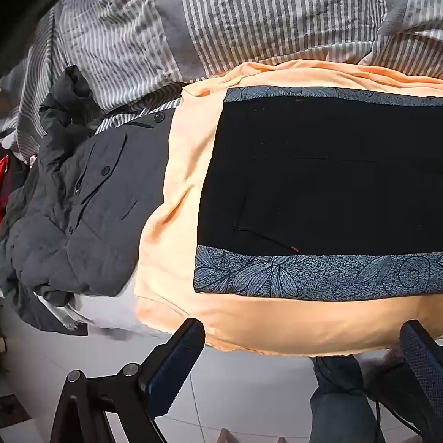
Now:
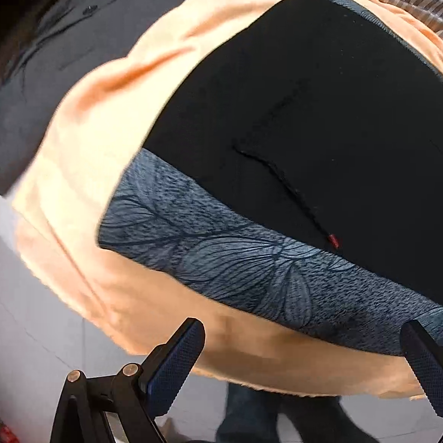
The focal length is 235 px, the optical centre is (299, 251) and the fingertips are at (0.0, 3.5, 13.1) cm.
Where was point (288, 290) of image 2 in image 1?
[280, 278]
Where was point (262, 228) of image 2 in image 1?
[260, 257]
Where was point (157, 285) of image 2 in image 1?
[227, 301]
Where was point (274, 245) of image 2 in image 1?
[268, 262]
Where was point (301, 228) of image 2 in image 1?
[277, 250]
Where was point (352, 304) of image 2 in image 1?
[315, 274]
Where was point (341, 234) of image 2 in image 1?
[297, 243]
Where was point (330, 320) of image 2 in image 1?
[307, 286]
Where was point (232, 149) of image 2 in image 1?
[234, 230]
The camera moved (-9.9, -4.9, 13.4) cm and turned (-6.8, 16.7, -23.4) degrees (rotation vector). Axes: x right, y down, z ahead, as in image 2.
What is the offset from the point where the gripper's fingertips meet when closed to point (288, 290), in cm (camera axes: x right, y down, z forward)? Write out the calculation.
Match in image 1: (280, 278)
Lens distortion: small
With the camera's turn undone = (280, 278) rotated by (6.8, -16.7, 23.4) degrees = (205, 227)
Shift in x = 205 − 288 = -83 px
Pixels from centre = 205 − 299 = -94 px
Depth = (focal length × move right − pixels from centre × move ahead) ÷ shift = (235 × (-9.9) − (-94) × 13.4) ÷ (-83) = (-2326.5 − (-1259.6)) ÷ (-83) = -1066.9 ÷ (-83) = 12.9 cm
Right of the camera = (x − centre x) × depth ÷ focal length = (288 − 299) × 12.9 ÷ 235 = -0.6 cm
Down from the camera = (y − centre y) × depth ÷ focal length = (290 − 251) × 12.9 ÷ 235 = 2.1 cm
Offset = (right, down, depth) − fingertips = (-0.6, 2.1, 12.9) − (0.0, 3.5, 13.1) = (-0.6, -1.4, -0.2) cm
Between the fingers? maybe
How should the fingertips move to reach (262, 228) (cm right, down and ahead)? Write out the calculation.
Match in image 1: (260, 257)
Lens distortion: small
With the camera's turn undone = (260, 257) rotated by (6.8, -16.7, 23.4) degrees = (192, 196)
Shift in x = 192 − 262 = -70 px
Pixels from centre = 192 − 299 = -107 px
Depth = (focal length × move right − pixels from centre × move ahead) ÷ shift = (235 × (-9.9) − (-107) × 13.4) ÷ (-70) = (-2326.5 − (-1433.8)) ÷ (-70) = -892.7 ÷ (-70) = 12.8 cm
Right of the camera = (x − centre x) × depth ÷ focal length = (262 − 299) × 12.8 ÷ 235 = -2.0 cm
Down from the camera = (y − centre y) × depth ÷ focal length = (228 − 251) × 12.8 ÷ 235 = -1.3 cm
Offset = (right, down, depth) − fingertips = (-2.0, -1.3, 12.8) − (0.0, 3.5, 13.1) = (-2.0, -4.8, -0.3) cm
Between the fingers? no
